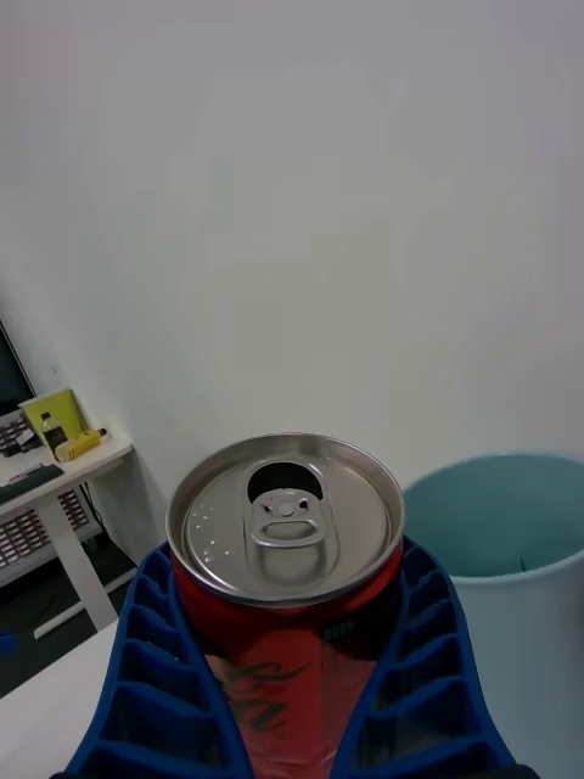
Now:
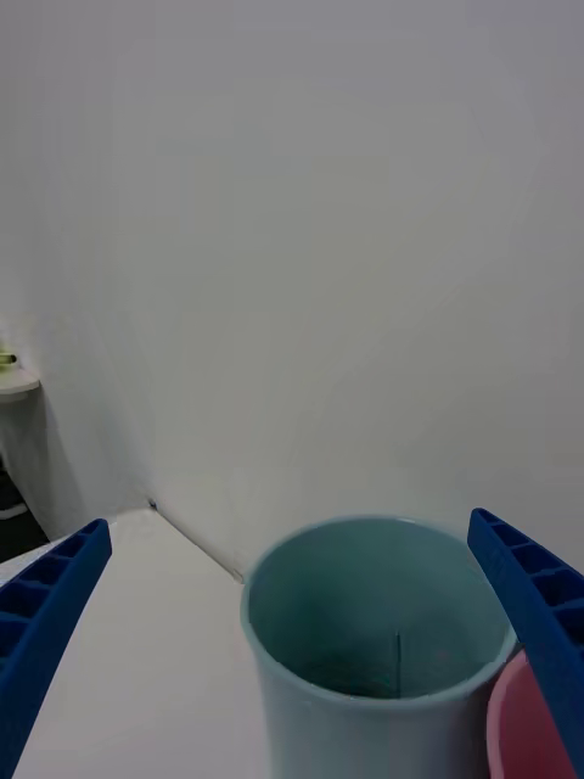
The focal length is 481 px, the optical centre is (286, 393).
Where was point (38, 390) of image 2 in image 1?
[131, 453]
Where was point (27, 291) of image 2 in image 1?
[105, 366]
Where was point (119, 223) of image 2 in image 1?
[180, 281]
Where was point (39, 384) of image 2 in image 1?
[132, 447]
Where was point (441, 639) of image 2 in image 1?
[560, 553]
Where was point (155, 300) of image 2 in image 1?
[225, 336]
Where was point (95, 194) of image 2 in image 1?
[153, 263]
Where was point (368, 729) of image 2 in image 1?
[510, 603]
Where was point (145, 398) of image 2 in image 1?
[234, 428]
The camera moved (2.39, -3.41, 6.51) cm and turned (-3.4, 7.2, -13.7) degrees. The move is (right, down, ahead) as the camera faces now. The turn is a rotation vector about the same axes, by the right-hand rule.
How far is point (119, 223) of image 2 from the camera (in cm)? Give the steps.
Match in image 1: (180, 281)
Lens distortion: small
Without the rotation = (180, 281) rotated by (3.4, -7.2, 13.7) degrees = (148, 216)
Shift in x = 148 − 119 = 29 px
Pixels from centre = 148 − 286 = -138 px
Depth = (focal length × move right − pixels from centre × move ahead) / shift = (481 × 2.39 − (-138) × 6.51) / 29 = (1149.59 − (-898.38)) / 29 = 2047.97 / 29 = 70.6 cm
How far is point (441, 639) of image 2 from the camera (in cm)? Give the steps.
Match in image 1: (560, 553)
Lens distortion: small
Without the rotation = (560, 553) rotated by (3.4, -7.2, 13.7) degrees = (443, 563)
Shift in y = 563 − 639 = -76 px
Pixels from centre = 563 − 393 = 170 px
Depth = (focal length × move down − pixels from centre × move ahead) / shift = (481 × (-3.41) − 170 × 6.51) / (-76) = (-1640.21 − 1106.7) / (-76) = -2746.91 / (-76) = 36.1 cm
